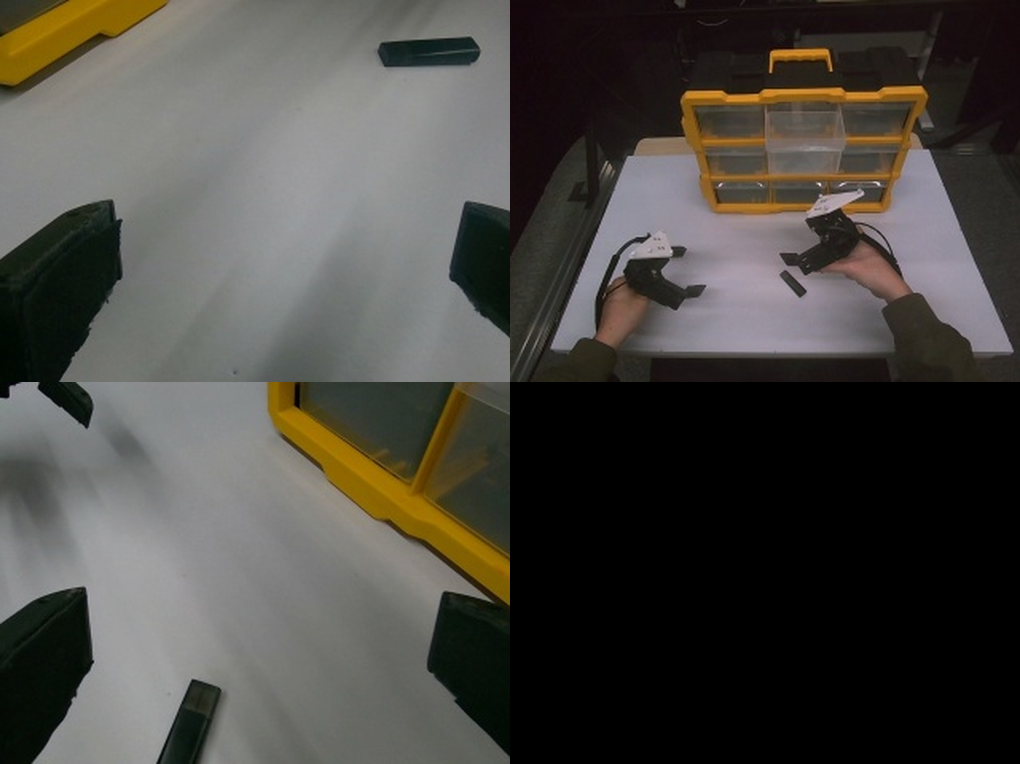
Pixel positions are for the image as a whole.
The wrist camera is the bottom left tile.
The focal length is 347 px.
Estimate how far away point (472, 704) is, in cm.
7.8
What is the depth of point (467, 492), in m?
0.176
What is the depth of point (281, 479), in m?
0.253
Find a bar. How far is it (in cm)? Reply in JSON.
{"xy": [190, 723], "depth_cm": 16.1}
